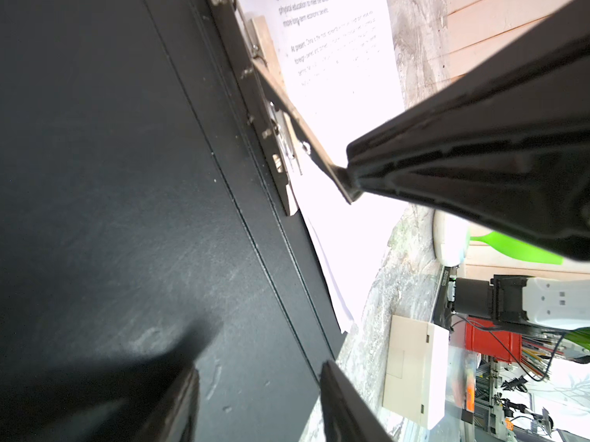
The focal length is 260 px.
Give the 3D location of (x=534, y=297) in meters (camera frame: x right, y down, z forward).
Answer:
(0.345, 0.105, 0.437)

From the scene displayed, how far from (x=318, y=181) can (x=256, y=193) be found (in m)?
0.052

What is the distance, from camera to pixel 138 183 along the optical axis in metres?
0.077

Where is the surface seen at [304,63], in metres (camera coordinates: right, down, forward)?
(0.004, -0.082, 0.150)

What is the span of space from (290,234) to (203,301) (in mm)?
60

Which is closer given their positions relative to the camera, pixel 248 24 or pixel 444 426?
pixel 248 24

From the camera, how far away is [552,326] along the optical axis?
0.425 meters

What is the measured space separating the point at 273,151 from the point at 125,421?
10.9 cm

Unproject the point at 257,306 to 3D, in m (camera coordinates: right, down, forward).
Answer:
(-0.018, 0.038, 0.121)

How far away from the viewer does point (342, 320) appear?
19.1 cm

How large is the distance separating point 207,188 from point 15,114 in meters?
0.056

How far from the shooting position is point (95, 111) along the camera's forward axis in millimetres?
67

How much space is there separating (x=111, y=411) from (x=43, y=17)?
101mm

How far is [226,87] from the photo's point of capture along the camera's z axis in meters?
0.106

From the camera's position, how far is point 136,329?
0.076 m

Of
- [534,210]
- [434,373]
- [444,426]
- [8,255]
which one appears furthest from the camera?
[444,426]

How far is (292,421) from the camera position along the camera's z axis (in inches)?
5.67

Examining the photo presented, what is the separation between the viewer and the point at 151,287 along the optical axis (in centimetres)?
8.0

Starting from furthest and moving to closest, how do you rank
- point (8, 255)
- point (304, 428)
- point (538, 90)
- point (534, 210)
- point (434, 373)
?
point (434, 373) → point (304, 428) → point (534, 210) → point (538, 90) → point (8, 255)

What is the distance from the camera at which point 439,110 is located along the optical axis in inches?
3.42

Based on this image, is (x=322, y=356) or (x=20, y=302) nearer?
(x=20, y=302)

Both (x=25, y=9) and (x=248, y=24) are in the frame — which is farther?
(x=248, y=24)

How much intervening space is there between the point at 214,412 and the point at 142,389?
0.036 meters
